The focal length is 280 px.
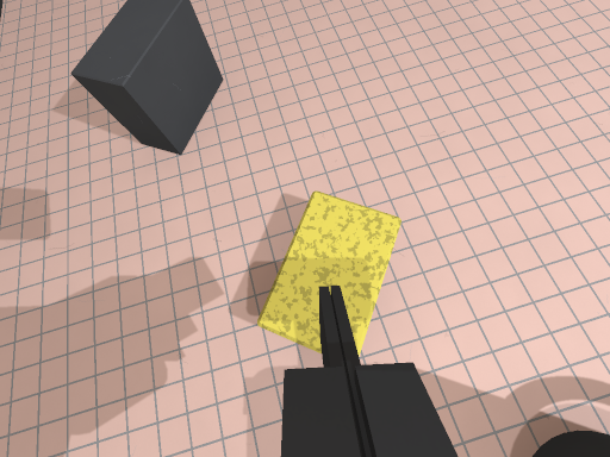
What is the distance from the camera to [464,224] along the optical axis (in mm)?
188

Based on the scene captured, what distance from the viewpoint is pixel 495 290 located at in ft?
0.57

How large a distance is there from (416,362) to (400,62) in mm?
230

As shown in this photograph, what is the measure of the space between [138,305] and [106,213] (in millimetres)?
77

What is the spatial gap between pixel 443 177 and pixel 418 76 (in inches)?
3.71

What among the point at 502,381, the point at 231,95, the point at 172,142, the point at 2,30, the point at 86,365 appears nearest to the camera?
the point at 502,381

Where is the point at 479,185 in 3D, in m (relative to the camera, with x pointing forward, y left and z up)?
(0.197, -0.121, 0.030)

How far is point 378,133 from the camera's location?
0.22 meters

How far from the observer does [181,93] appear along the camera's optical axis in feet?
0.67

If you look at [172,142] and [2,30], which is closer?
[172,142]

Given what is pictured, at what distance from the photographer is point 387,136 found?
216 millimetres

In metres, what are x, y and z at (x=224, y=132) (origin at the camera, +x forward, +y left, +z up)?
(0.229, 0.065, 0.077)

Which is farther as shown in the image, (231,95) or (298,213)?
(231,95)

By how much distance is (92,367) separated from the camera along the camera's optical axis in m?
0.18

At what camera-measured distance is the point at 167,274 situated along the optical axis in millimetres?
193

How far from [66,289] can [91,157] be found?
0.11 m

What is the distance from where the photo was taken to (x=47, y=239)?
210mm

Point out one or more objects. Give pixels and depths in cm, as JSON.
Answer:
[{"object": "box", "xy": [153, 72], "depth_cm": 17.7}, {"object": "sponge", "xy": [330, 258], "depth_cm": 16.3}]
